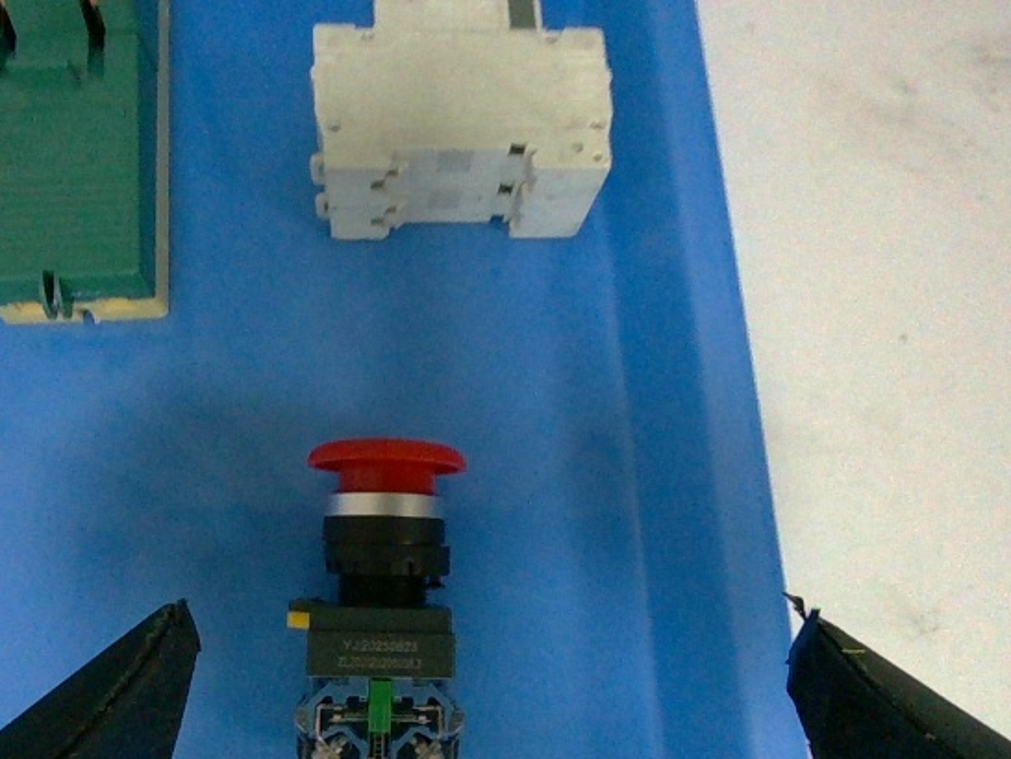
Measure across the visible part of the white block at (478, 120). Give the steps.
True size ≈ 7.3 cm
Edges: (315, 120), (611, 120)
Size in the image = 611 - 315 = 296 px
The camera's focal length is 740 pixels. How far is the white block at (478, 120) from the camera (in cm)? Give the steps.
Depth = focal length × true size / size in the image = 740 × 7.3 / 296 = 18.2 cm
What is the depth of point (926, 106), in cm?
24.8
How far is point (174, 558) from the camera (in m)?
0.186
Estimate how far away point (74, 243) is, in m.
0.173
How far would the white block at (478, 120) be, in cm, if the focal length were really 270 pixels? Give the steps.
Depth = focal length × true size / size in the image = 270 × 7.3 / 296 = 6.7 cm
